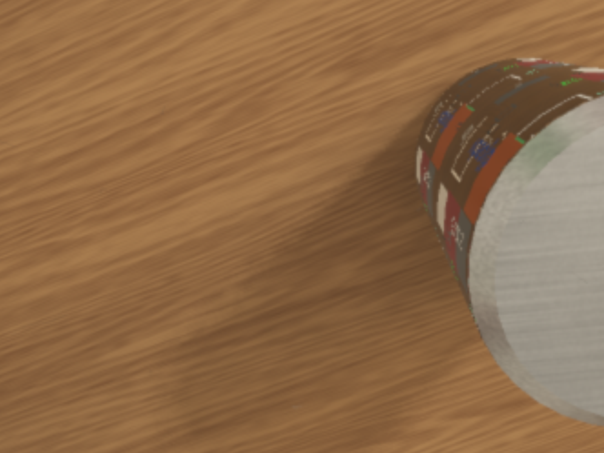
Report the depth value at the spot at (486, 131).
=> approximately 16.0 centimetres
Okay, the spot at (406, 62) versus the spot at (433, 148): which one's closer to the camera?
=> the spot at (433, 148)
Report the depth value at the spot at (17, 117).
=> approximately 25.6 centimetres
